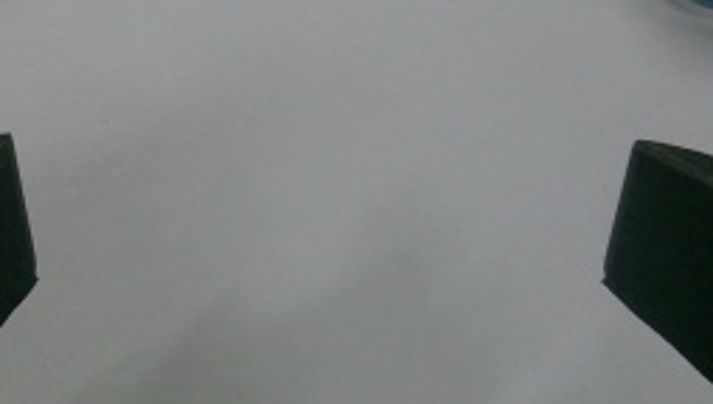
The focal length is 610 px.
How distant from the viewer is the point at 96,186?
0.151m

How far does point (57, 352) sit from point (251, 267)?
0.048 metres

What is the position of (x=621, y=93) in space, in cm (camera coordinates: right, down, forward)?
(8.8, -3.7, 21.6)

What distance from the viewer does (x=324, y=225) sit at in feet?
0.527

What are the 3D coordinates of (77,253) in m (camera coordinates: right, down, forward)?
(-0.067, 0.013, 0.140)

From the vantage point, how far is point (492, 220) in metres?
0.174

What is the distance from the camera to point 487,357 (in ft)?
0.494

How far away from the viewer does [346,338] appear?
0.476 ft

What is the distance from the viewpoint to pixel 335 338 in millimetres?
145

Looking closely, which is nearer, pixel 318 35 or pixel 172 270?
pixel 172 270

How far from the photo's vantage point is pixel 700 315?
8.7 centimetres

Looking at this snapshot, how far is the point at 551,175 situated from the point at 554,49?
59 millimetres

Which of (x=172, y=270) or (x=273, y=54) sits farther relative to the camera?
(x=273, y=54)

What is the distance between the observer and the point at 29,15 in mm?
177

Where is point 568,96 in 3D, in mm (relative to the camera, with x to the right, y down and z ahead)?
(69, -35, 209)

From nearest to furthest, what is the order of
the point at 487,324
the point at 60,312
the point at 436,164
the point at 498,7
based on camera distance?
the point at 60,312 < the point at 487,324 < the point at 436,164 < the point at 498,7

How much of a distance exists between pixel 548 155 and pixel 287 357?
10.3 cm

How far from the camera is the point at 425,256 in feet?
0.533

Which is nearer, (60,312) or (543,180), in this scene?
(60,312)

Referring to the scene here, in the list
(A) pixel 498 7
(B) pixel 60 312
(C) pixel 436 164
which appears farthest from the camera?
(A) pixel 498 7

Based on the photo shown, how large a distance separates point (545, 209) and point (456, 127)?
0.035m

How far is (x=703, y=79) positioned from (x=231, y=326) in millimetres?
190

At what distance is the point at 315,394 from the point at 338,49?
0.366ft
